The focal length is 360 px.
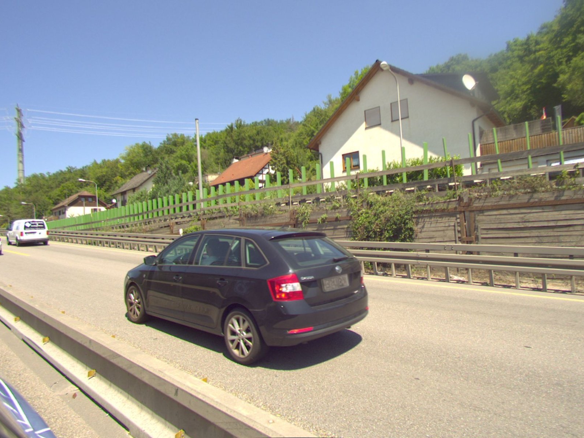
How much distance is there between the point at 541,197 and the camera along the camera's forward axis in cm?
837

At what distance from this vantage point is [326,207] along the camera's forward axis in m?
13.0

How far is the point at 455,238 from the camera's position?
971cm

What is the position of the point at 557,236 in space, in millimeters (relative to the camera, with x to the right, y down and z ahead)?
(6083, 395, 8145)

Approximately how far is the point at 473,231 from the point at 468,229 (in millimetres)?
184

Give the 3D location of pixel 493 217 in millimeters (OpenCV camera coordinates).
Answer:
(5117, -37, 9081)

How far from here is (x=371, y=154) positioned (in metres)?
25.8

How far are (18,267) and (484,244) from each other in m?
16.1

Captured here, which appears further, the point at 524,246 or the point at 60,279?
the point at 60,279

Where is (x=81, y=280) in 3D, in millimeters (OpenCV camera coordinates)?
(-5904, 1679, 10410)

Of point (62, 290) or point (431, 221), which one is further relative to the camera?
point (431, 221)

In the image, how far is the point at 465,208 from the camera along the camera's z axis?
9544mm

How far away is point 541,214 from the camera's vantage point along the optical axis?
329 inches

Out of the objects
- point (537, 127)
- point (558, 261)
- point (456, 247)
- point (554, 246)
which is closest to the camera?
point (558, 261)

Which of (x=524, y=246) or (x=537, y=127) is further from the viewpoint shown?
(x=537, y=127)

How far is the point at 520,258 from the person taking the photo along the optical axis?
7.59m

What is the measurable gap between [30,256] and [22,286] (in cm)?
1186

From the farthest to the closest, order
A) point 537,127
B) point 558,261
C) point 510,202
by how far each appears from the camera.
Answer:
point 537,127
point 510,202
point 558,261

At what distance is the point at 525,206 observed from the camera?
857 cm

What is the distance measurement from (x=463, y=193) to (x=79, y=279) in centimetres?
1096

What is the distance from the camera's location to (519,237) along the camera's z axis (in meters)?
8.67

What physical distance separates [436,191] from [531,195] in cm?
236

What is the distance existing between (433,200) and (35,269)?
1378 centimetres
